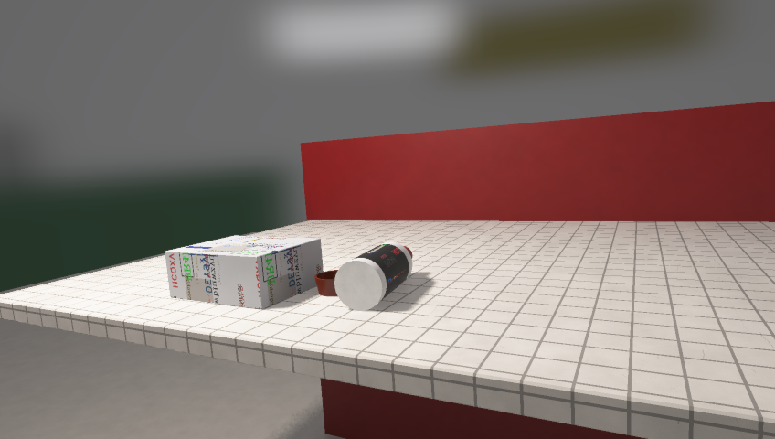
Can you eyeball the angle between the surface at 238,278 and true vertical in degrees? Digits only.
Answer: 0
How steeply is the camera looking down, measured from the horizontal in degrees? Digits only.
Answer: 7
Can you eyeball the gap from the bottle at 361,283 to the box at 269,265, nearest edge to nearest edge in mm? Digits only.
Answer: 77
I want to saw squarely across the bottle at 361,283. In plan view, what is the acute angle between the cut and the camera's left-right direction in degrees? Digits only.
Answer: 20
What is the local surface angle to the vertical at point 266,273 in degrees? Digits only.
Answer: 0
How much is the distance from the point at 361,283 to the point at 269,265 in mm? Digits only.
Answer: 133
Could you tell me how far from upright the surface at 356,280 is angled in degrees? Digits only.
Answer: 0
